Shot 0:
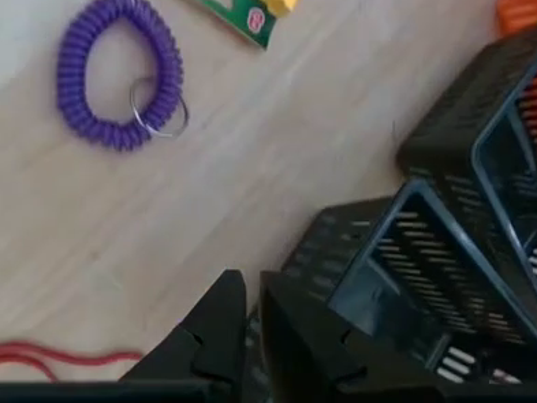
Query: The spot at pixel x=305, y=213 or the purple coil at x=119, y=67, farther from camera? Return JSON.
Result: {"answer": "spot at pixel x=305, y=213"}
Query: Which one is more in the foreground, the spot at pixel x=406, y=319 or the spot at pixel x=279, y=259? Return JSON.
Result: {"answer": "spot at pixel x=279, y=259"}
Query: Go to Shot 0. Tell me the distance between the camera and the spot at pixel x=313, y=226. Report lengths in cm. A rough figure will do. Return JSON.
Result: {"answer_cm": 21}
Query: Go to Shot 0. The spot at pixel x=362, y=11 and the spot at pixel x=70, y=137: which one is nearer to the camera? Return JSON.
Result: {"answer": "spot at pixel x=70, y=137"}
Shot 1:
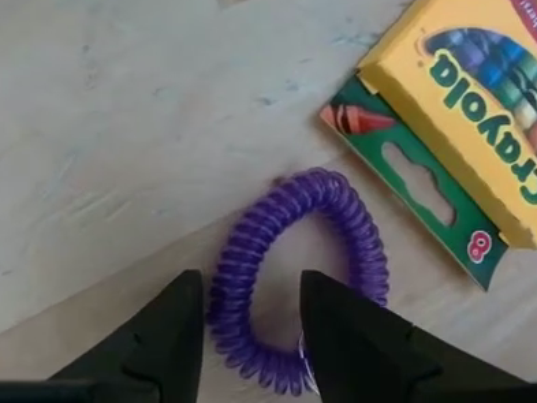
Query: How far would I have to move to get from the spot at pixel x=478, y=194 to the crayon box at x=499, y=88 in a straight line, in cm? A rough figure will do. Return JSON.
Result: {"answer_cm": 3}
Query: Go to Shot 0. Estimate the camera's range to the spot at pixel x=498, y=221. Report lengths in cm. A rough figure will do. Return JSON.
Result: {"answer_cm": 20}
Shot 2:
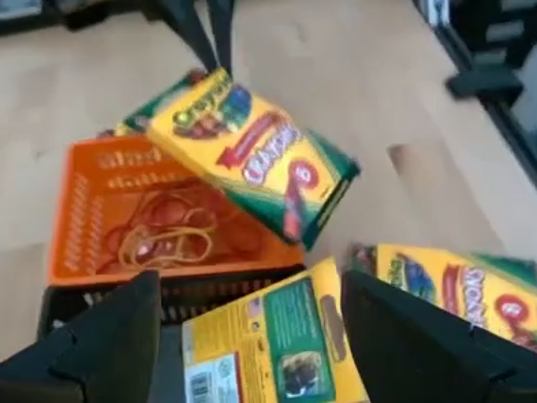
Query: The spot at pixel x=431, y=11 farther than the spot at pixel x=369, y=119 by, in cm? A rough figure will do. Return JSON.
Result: {"answer_cm": 7}
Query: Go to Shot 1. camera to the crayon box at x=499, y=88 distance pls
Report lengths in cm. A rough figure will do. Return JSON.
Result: {"answer_cm": 13}
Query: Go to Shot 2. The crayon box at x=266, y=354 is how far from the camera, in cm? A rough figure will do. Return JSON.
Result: {"answer_cm": 23}
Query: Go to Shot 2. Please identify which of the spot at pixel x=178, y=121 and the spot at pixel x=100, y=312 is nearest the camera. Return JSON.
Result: {"answer": "spot at pixel x=100, y=312"}
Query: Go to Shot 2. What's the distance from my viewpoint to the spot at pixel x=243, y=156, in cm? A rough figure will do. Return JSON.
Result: {"answer_cm": 23}
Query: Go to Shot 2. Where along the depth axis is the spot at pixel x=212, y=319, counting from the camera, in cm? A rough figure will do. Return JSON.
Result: {"answer_cm": 27}
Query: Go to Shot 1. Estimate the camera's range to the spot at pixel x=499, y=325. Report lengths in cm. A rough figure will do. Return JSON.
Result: {"answer_cm": 14}
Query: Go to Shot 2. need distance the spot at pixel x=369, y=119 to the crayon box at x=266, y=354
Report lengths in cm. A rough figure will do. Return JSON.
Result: {"answer_cm": 24}
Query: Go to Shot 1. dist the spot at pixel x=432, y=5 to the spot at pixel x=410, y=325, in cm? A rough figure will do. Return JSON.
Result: {"answer_cm": 8}
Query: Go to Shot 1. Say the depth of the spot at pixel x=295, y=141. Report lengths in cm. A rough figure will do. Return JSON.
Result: {"answer_cm": 12}
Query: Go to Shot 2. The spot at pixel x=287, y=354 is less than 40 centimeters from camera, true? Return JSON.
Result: {"answer": true}
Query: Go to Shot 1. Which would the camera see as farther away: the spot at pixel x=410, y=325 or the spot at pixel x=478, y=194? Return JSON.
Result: {"answer": "spot at pixel x=478, y=194"}
